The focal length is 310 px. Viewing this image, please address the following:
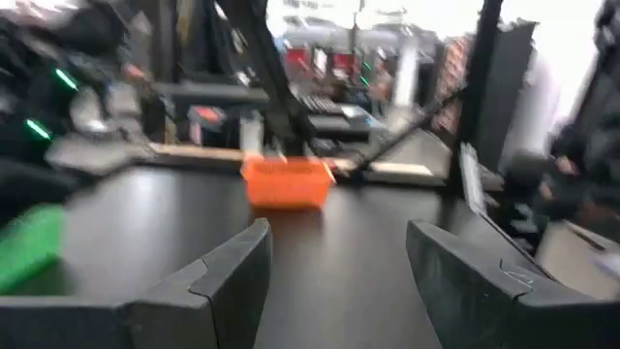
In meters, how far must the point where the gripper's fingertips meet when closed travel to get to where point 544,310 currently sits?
0.065

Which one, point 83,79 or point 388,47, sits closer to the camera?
point 83,79

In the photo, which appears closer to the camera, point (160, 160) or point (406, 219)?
point (406, 219)

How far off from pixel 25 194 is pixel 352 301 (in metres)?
0.317

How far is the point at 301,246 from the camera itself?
42.6 centimetres

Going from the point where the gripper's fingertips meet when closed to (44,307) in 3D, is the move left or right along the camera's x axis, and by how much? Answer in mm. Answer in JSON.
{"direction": "left", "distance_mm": 40}

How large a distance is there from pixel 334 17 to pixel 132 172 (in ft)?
12.104

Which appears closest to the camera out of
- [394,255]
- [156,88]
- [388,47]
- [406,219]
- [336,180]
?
[394,255]

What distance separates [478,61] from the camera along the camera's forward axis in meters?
0.612

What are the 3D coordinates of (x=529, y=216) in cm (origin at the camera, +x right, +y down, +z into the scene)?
(48.7, 8.8, 69.9)

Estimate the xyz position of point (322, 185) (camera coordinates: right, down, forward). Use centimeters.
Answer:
(1.6, 1.3, 53.4)

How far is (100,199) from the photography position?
20.67 inches

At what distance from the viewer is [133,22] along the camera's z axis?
0.356 meters

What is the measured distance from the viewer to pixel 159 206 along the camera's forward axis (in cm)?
51.1

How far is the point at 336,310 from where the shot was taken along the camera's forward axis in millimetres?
316

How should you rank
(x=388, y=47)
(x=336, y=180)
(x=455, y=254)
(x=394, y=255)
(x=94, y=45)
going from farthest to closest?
(x=388, y=47)
(x=336, y=180)
(x=394, y=255)
(x=94, y=45)
(x=455, y=254)

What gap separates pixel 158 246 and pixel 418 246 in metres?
0.392

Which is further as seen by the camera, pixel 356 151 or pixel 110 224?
pixel 356 151

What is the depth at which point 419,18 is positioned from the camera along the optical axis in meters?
3.785

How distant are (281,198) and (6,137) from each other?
0.351 m

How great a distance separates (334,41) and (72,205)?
3746 mm

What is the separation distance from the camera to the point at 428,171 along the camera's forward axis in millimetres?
726

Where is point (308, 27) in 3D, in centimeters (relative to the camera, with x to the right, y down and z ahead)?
(-5.0, -177.6, 370.3)

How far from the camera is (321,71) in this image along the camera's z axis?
145.23 inches

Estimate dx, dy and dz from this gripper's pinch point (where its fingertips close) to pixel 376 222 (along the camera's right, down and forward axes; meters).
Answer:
(0.093, 0.054, 0.402)

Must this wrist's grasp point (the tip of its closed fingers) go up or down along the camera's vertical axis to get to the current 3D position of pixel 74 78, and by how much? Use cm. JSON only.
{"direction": "up", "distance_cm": 12.2}

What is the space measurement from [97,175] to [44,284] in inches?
12.57
